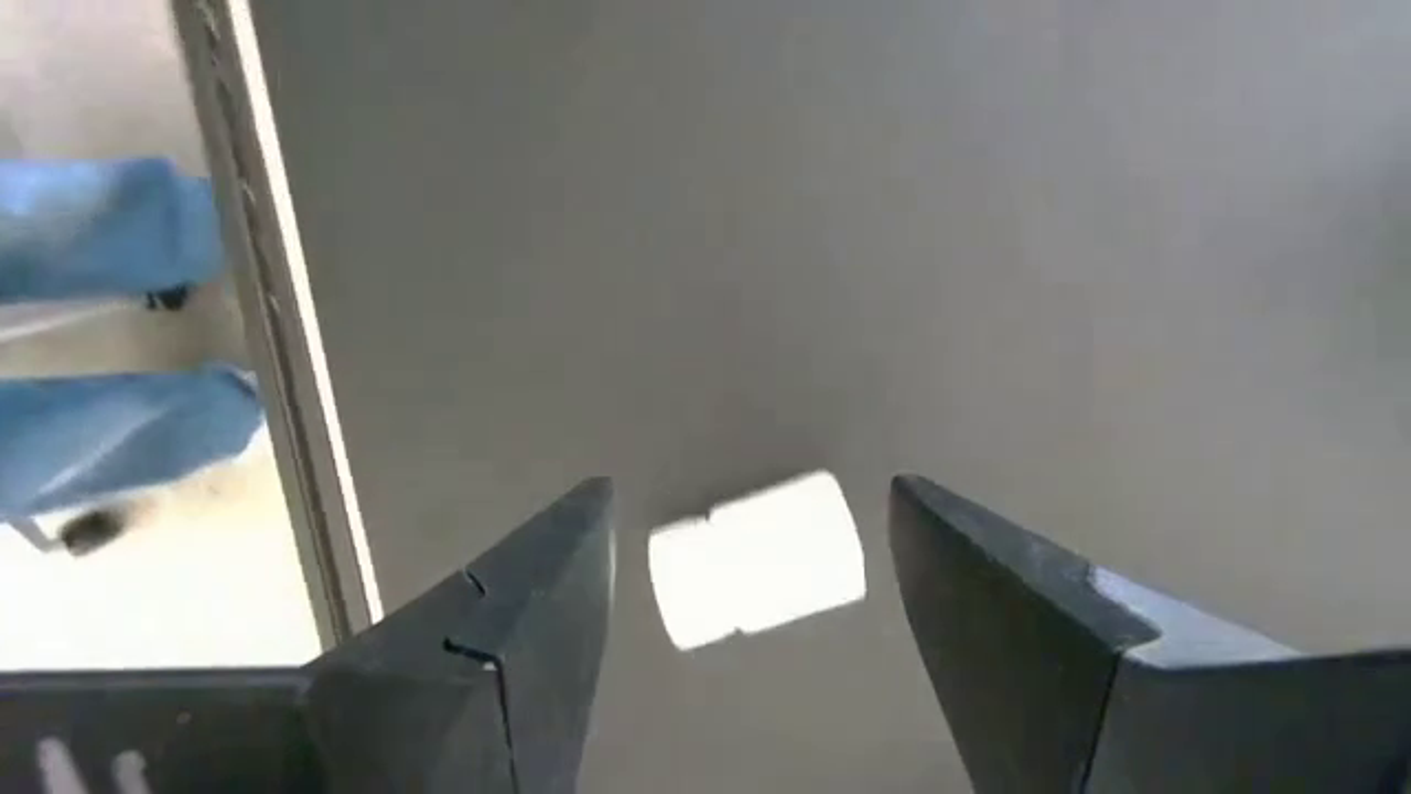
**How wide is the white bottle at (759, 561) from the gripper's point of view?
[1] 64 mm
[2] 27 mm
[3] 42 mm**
3

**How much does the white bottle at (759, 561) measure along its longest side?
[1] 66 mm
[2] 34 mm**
1

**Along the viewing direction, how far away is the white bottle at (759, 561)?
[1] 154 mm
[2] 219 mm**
2

